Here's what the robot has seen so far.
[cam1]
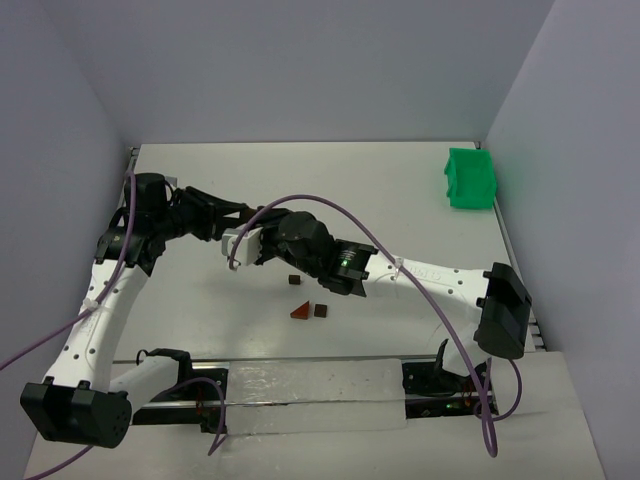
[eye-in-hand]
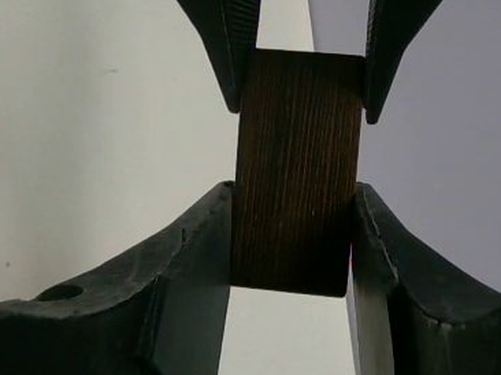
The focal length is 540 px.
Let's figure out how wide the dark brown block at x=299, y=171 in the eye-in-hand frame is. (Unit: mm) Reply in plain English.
30 millimeters, roughly.
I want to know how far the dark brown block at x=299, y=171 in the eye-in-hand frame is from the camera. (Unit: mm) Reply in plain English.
I'd estimate 134 millimeters.
